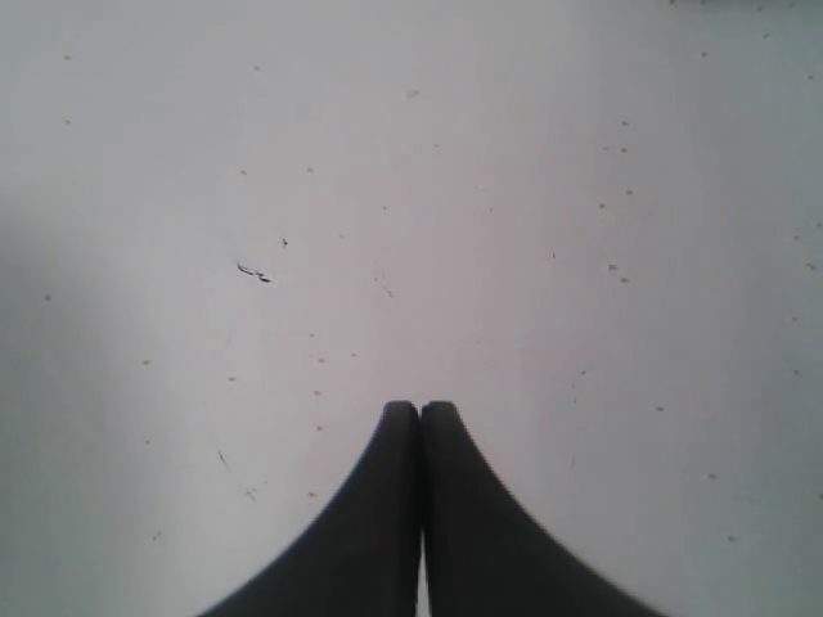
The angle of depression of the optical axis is 84°.
